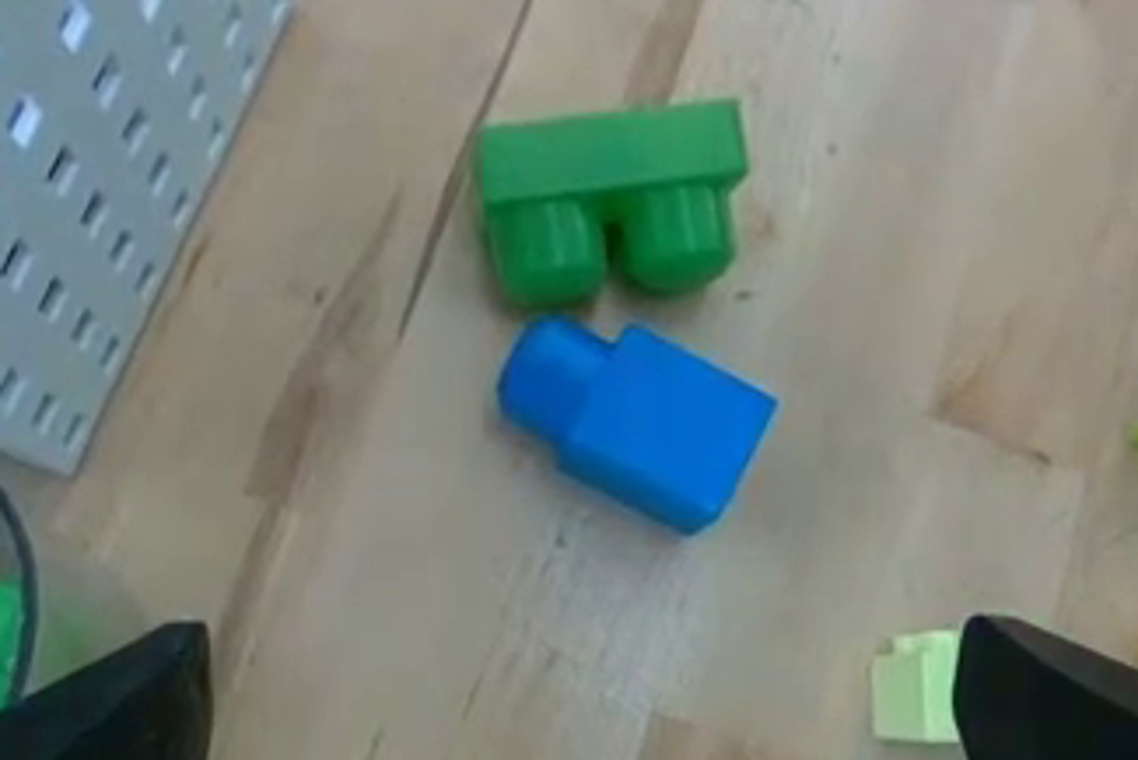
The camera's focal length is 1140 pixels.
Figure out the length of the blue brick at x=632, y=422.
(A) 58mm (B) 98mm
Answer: A
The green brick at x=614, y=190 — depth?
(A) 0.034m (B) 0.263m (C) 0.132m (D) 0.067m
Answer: B
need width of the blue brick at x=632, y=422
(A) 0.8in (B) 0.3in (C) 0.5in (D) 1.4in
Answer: D
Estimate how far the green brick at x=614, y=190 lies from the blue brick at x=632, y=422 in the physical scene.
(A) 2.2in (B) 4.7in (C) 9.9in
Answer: A
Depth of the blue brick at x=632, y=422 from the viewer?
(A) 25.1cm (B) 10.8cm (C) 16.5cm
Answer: A
